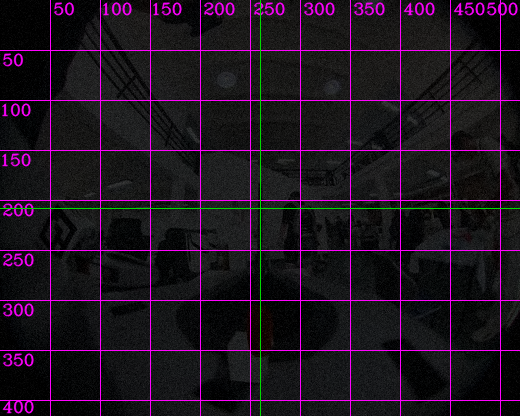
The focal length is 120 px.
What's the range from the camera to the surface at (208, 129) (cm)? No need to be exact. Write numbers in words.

four hundred forty-four centimetres

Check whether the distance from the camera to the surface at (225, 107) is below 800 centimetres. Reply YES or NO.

YES

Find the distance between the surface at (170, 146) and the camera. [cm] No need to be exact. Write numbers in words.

two hundred thirty-four centimetres

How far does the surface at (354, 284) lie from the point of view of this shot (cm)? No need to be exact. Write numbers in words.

one hundred fifty-one centimetres

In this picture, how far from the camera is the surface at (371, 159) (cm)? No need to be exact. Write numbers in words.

three hundred thirty centimetres

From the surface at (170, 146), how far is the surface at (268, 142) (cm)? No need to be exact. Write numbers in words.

five hundred twenty-two centimetres

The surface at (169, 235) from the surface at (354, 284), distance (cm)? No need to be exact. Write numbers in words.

two hundred seventy-five centimetres

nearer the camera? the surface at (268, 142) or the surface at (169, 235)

the surface at (169, 235)

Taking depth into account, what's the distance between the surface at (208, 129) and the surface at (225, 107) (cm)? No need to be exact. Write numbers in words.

one hundred twenty-seven centimetres

